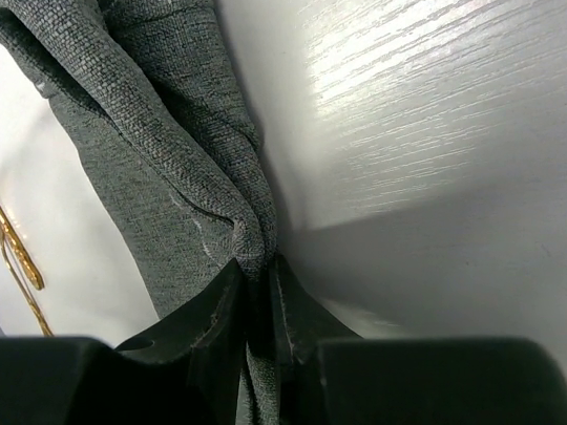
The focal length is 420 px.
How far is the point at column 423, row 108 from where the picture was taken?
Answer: 9.7 cm
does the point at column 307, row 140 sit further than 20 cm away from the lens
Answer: no
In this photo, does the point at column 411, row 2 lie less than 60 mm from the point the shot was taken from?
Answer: no
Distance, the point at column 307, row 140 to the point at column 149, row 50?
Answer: 5.6 cm
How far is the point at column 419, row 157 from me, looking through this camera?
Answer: 10.2 cm
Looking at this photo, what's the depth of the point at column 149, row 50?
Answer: 12.5 cm
